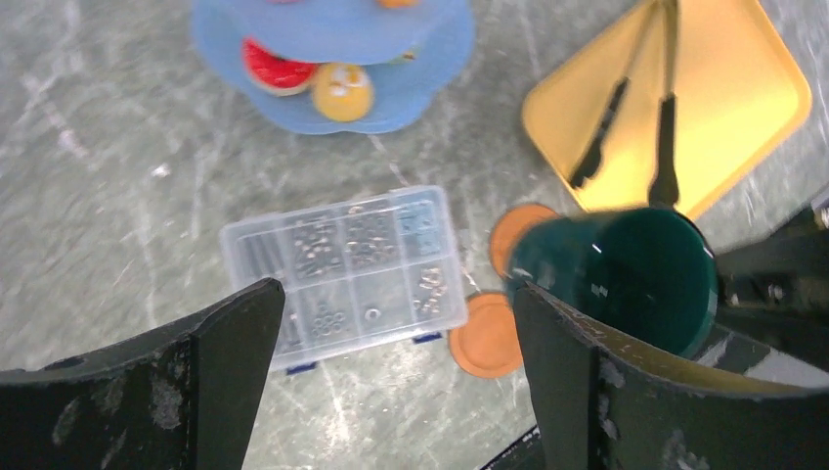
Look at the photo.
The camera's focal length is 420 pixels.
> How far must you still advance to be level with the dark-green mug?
0.075 meters
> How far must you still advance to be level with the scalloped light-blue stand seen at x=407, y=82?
0.298 meters
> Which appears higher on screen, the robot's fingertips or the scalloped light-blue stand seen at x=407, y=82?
the scalloped light-blue stand seen at x=407, y=82
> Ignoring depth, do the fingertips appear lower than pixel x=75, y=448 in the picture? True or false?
false
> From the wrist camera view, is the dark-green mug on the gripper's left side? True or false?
false
